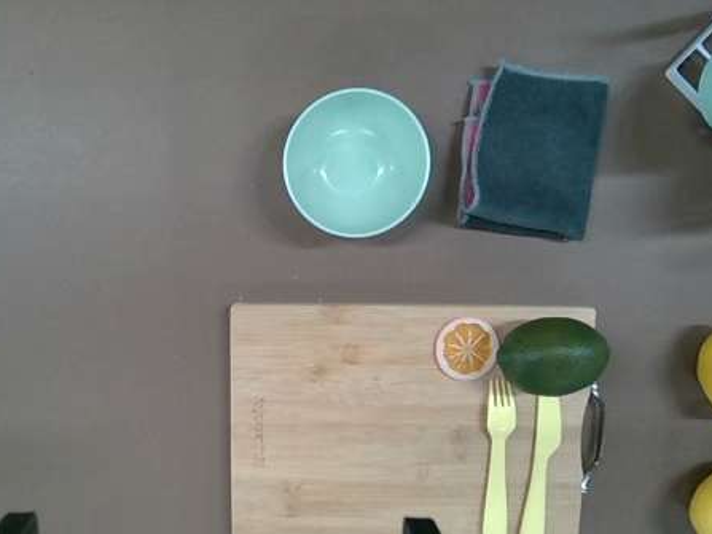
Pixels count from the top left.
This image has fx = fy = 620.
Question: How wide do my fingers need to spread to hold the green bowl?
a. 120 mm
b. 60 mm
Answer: a

